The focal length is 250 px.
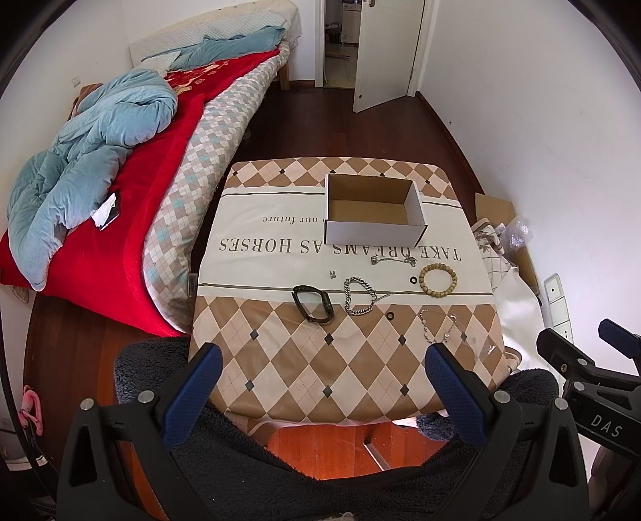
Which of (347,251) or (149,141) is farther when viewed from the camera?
(149,141)

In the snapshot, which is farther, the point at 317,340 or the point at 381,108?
the point at 381,108

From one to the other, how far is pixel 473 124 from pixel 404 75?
3.170 ft

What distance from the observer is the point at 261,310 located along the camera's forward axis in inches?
15.56

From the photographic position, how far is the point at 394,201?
0.506 m

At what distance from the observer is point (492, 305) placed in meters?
0.404

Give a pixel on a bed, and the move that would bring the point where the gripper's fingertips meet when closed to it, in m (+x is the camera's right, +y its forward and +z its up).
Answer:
[132,167], offset (-0.565, 0.389, 0.346)

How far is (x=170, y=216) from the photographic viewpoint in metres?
0.466

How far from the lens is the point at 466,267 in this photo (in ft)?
1.455

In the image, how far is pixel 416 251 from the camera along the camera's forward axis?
17.98 inches

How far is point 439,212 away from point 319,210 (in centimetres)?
27.4

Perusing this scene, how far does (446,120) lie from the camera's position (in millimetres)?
1371

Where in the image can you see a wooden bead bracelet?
(438, 280)

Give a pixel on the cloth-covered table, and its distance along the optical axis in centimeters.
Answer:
(281,360), 36.1 centimeters

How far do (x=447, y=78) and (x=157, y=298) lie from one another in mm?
2069

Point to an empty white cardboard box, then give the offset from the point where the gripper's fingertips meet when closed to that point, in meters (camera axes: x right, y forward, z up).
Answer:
(371,212), offset (0.103, 0.365, 0.160)

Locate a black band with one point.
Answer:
(313,302)

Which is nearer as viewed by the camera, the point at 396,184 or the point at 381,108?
the point at 396,184

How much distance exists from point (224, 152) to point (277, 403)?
2.186ft

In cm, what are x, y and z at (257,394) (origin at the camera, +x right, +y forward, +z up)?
(-9.9, 33.4, -18.6)

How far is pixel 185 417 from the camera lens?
0.069 meters

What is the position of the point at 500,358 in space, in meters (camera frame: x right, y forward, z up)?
(0.336, 0.354, -0.163)

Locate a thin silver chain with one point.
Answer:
(392,260)
